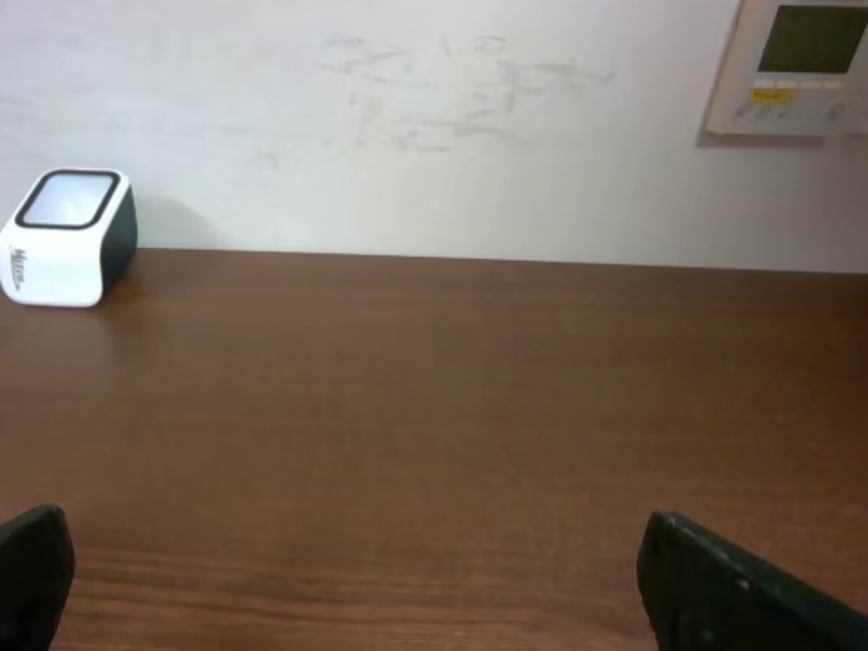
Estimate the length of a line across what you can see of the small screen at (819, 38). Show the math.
Physical size: about 8.1 cm
Endpoints: (768, 37), (859, 40)
Size in the image = sqrt((859 - 768)^2 + (40 - 37)^2) = 91 px
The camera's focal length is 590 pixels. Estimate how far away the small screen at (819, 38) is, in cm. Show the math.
Depth = focal length * physical size / size in the image = 590 * 8.1 / 91 = 52.5 cm
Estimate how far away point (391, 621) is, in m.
0.263
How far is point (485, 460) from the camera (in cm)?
35.8
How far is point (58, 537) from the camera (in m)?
0.092
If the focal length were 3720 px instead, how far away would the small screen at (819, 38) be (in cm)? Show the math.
Depth = focal length * physical size / size in the image = 3720 * 8.1 / 91 = 331.1 cm
